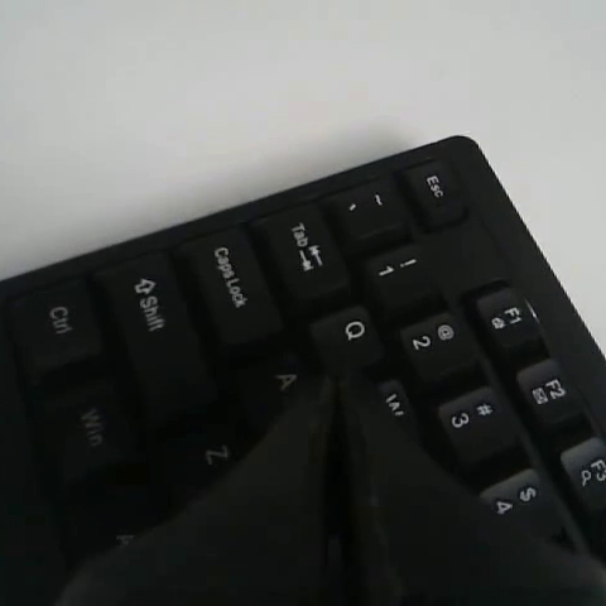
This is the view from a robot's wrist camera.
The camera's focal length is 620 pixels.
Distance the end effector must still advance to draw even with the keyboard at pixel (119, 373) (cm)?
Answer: Around 1.8 cm
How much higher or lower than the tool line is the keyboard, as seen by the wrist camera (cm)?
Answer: Up: 0.7 cm
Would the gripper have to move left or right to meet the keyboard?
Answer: Left
